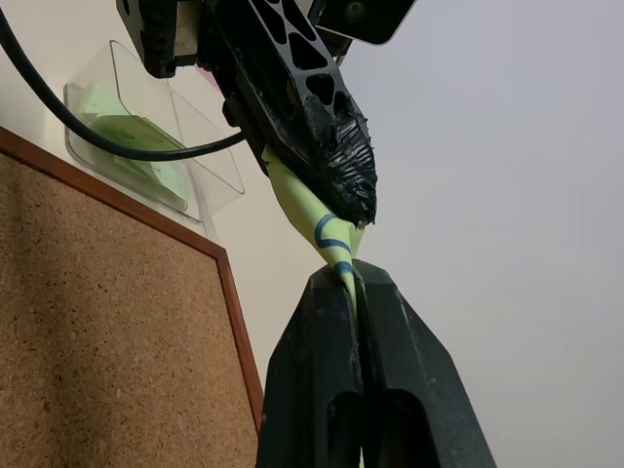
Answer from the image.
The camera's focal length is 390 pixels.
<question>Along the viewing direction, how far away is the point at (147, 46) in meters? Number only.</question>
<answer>0.115</answer>
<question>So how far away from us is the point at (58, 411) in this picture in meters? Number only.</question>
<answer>0.156</answer>
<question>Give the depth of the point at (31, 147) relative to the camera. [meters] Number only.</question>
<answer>0.222</answer>
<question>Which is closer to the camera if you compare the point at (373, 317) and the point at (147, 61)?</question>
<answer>point at (373, 317)</answer>
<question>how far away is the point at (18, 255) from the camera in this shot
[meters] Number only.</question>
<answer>0.180</answer>
